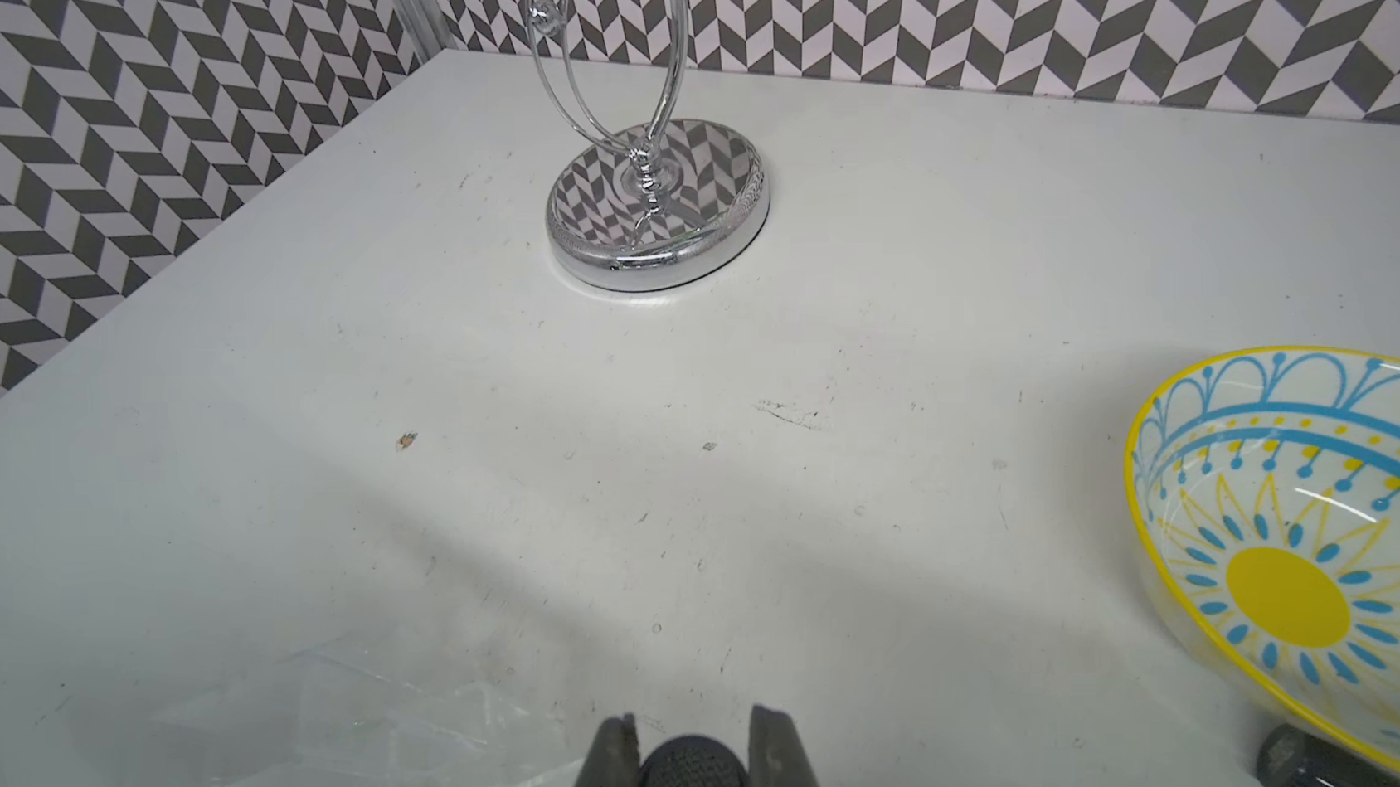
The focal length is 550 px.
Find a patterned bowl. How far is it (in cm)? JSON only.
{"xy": [1274, 442], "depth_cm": 18.2}
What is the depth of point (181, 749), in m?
0.223
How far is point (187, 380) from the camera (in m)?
0.351
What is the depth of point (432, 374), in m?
0.317
